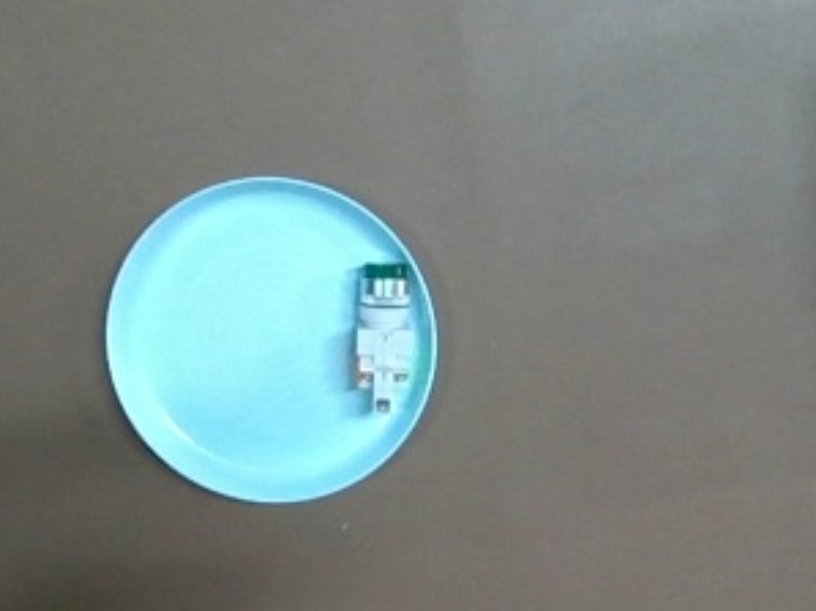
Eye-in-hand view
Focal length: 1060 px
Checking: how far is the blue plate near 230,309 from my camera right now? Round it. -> ~60 centimetres
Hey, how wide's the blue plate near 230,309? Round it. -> ~18 centimetres
